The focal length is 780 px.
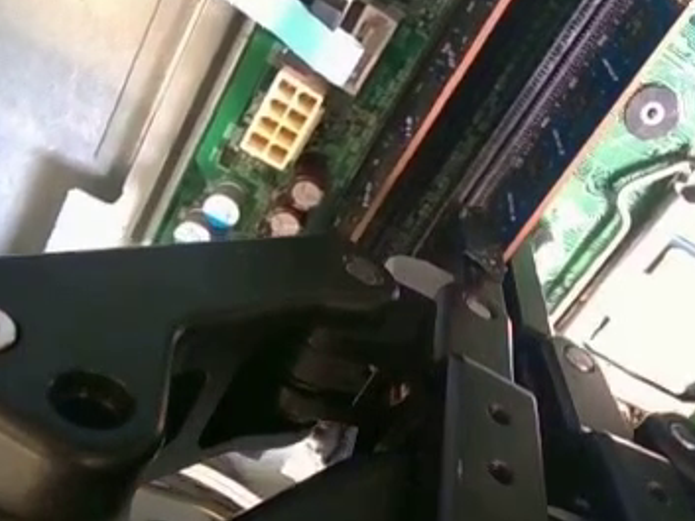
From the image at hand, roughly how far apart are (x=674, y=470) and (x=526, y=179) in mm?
76

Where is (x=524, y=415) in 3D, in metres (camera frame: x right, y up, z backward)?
(0.022, -0.019, -0.093)

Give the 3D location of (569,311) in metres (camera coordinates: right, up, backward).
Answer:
(0.054, -0.012, -0.185)

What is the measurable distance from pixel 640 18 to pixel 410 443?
9.7 cm

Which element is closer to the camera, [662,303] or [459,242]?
[459,242]

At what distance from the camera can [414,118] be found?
147 millimetres

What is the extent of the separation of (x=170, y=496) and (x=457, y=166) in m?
0.14

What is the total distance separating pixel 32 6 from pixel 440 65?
9.6cm

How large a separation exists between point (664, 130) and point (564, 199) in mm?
26

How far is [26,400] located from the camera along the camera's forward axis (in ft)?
0.23

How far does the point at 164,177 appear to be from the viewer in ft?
0.63

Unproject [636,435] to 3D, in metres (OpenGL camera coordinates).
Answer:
(0.043, -0.026, -0.110)

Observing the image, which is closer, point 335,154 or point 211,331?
point 211,331

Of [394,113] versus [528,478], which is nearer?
[528,478]

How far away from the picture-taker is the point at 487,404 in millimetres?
92

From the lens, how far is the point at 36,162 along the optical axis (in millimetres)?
202

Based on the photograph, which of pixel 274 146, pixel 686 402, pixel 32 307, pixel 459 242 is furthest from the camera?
pixel 686 402

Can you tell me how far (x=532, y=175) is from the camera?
15.5cm

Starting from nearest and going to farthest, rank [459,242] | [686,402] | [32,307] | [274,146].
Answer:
1. [32,307]
2. [459,242]
3. [274,146]
4. [686,402]

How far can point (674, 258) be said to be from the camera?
0.574 feet

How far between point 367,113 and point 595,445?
9.4 cm

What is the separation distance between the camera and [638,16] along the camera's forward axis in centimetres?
14.3

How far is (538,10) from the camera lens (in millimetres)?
150
